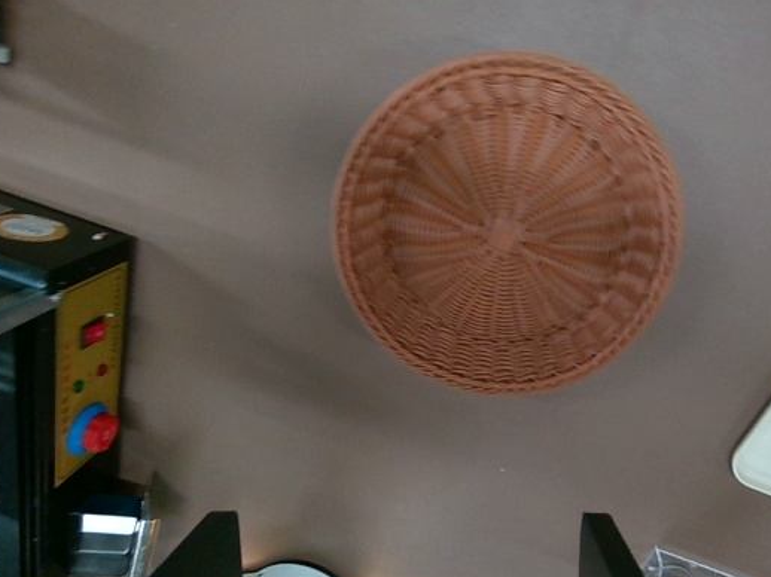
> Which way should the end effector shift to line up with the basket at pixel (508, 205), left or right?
From what I can see, right.
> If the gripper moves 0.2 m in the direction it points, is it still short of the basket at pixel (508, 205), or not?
Yes
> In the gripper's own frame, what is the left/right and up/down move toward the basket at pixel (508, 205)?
The gripper should go 0.060 m right and 0.109 m up.
